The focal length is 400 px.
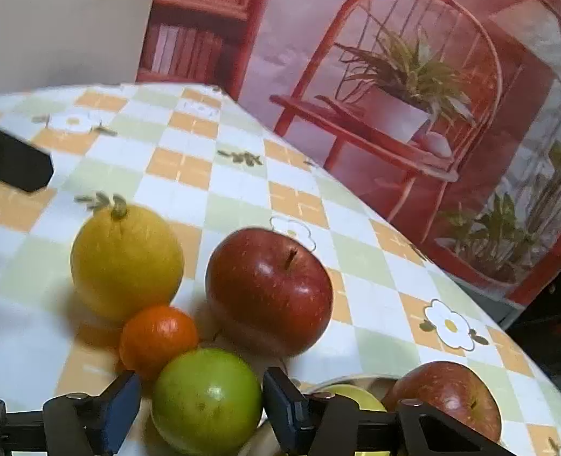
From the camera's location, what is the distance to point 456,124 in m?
0.810

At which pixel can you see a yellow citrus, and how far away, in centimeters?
(127, 260), 16.0 centimeters

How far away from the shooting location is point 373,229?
39.3 cm

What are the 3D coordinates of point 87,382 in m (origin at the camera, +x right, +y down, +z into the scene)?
(-0.087, 0.070, 0.158)

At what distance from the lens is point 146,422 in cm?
15.4

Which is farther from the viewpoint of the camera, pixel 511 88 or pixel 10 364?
pixel 511 88

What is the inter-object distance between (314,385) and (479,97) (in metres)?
0.797

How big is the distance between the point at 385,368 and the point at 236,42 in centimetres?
66.7

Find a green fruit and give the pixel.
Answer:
(206, 402)

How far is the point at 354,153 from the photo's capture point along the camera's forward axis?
33.69 inches

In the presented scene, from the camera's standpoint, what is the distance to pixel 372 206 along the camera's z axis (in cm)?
92.3

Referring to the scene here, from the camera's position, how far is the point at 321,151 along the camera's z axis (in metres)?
0.856

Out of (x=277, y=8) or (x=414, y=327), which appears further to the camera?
(x=277, y=8)

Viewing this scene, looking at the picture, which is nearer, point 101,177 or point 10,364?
point 10,364

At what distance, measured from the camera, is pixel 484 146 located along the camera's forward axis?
834 mm

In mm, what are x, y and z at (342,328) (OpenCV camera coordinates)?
(42, 64, 257)

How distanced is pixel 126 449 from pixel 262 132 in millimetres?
415

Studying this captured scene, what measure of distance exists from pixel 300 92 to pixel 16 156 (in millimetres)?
717

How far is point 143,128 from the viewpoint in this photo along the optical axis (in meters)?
0.385

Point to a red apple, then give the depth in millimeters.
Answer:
(270, 289), 181 millimeters

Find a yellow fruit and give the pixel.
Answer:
(360, 395)
